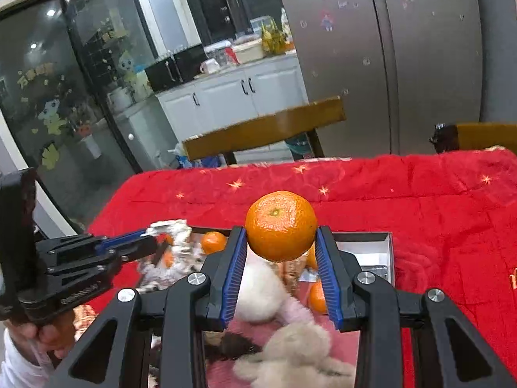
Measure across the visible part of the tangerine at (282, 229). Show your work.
Real size ≈ 3.6 cm
Edge pixels: (270, 193), (292, 260)
Size in the image = √((292 − 270)² + (260 − 193)²) = 71 px
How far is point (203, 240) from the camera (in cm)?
30.3
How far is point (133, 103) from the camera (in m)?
1.761
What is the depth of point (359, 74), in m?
0.979
